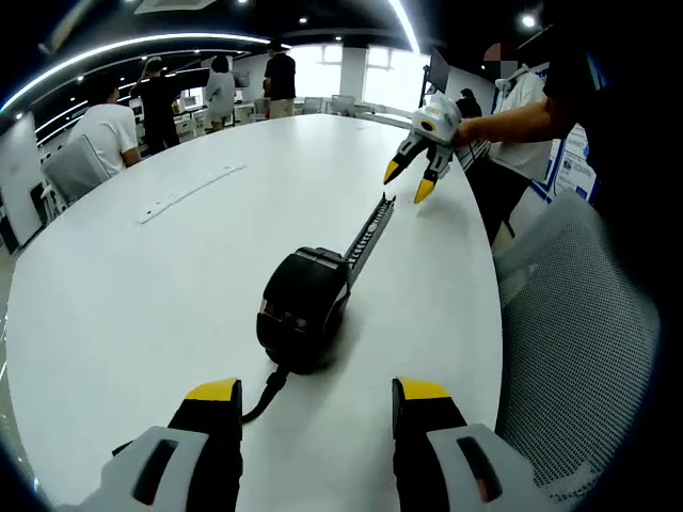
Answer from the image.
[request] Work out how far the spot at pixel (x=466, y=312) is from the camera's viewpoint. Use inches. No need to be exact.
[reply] That's 9 in.
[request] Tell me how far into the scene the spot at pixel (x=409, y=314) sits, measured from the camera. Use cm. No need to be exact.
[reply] Roughly 22 cm.
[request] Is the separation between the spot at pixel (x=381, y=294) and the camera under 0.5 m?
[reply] yes
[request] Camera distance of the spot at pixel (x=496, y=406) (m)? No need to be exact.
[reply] Roughly 0.14 m.
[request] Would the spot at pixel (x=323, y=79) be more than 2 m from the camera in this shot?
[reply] yes
